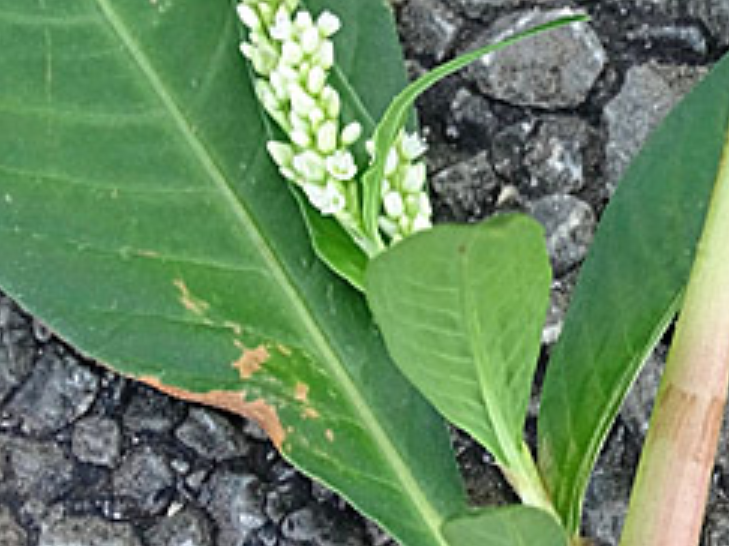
So how long's the brown spot on leaf near <232, 406>?
Answer: 0.5 inches
Distance from the green stem near <697, 388> to the green leaf near <685, 175>?
Answer: 0.8 inches
Give an estimate of the distance between the brown spot on leaf near <232, 406> and the white flower cluster near <307, 34>.
Answer: 1.3 inches
